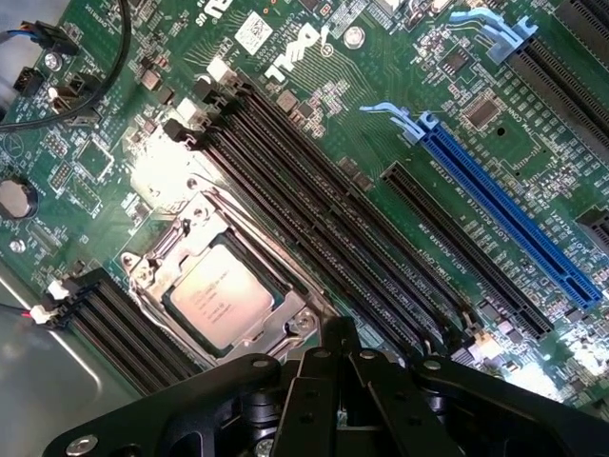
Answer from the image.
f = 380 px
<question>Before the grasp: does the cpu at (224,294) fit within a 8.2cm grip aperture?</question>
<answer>Yes</answer>
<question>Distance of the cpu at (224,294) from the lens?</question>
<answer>176mm from the camera.</answer>
